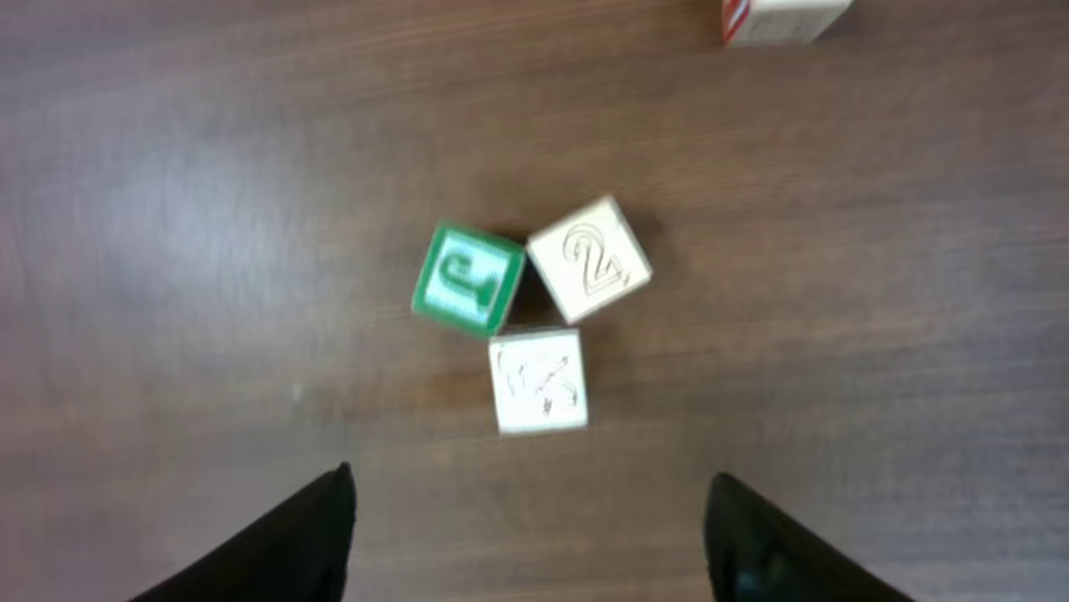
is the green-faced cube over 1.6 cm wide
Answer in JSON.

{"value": true}

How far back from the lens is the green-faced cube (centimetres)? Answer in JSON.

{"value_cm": 17.5}

